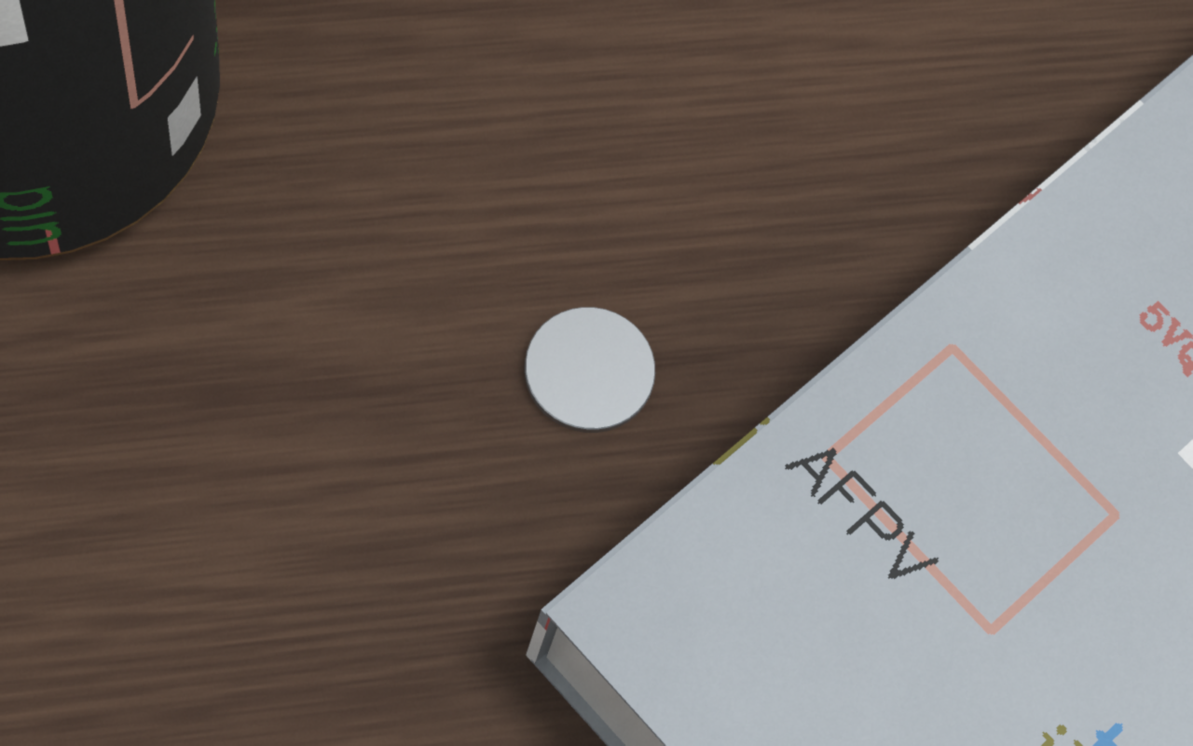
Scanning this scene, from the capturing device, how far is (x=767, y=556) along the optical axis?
0.356m

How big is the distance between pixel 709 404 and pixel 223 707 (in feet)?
0.305

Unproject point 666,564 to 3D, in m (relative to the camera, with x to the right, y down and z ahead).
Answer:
(0.010, 0.028, 0.354)

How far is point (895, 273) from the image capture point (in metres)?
0.407

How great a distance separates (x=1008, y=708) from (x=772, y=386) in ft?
0.237

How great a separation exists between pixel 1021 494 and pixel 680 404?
0.060 metres

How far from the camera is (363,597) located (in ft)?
1.234

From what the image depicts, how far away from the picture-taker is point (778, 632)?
352 mm

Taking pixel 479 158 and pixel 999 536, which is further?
pixel 479 158

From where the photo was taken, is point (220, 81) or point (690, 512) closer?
point (690, 512)

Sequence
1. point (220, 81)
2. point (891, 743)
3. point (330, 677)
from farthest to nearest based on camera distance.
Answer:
point (220, 81) → point (330, 677) → point (891, 743)

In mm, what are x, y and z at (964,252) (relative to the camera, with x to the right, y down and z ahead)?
(58, -19, 379)

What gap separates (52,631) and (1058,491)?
156 mm

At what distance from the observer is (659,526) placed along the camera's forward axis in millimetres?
356

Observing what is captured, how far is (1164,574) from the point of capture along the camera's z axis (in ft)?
1.188

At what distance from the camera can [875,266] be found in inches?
16.01

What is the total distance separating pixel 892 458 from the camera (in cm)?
36.4
